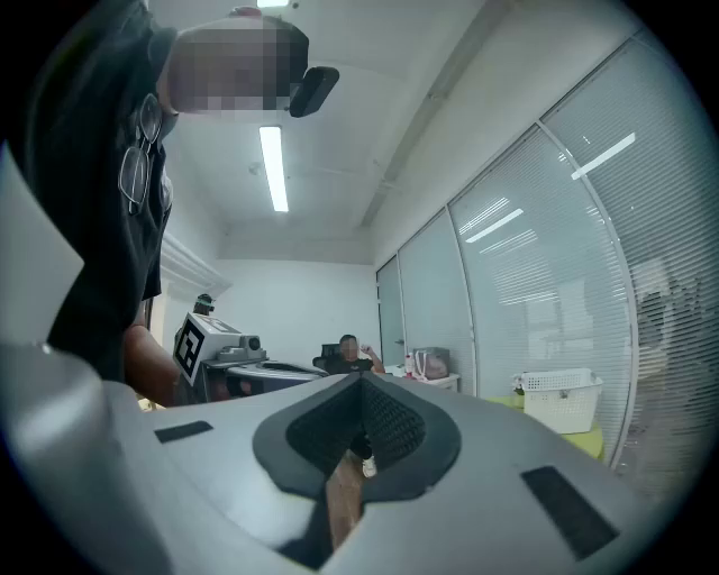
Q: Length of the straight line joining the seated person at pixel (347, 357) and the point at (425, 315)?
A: It comes to 39.5 in.
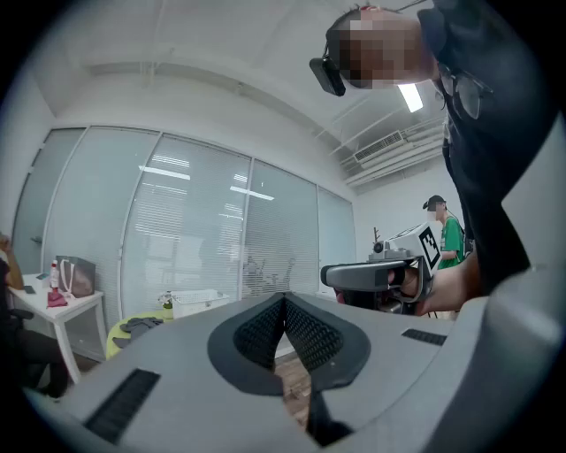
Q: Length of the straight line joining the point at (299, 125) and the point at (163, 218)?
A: It comes to 104.4 in.
